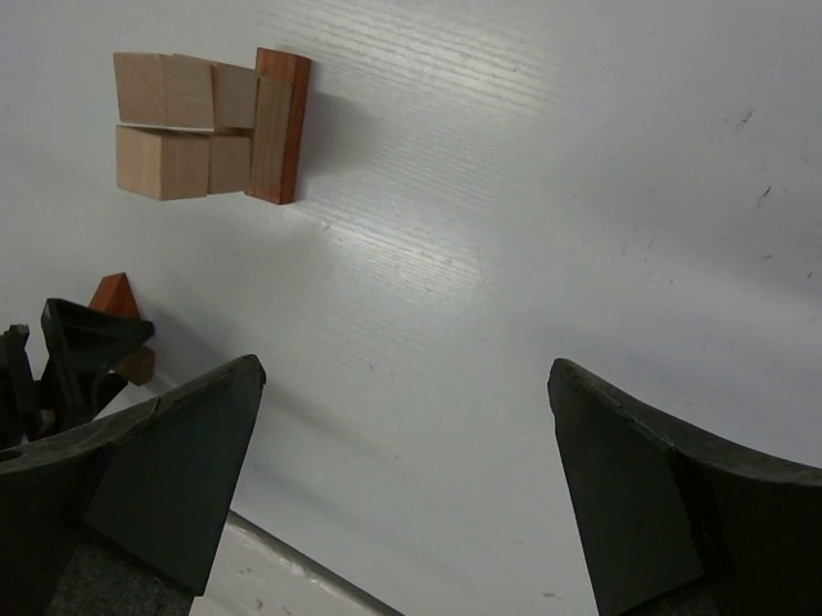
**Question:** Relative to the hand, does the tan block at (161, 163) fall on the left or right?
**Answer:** Left

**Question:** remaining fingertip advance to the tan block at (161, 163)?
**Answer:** 11.5cm

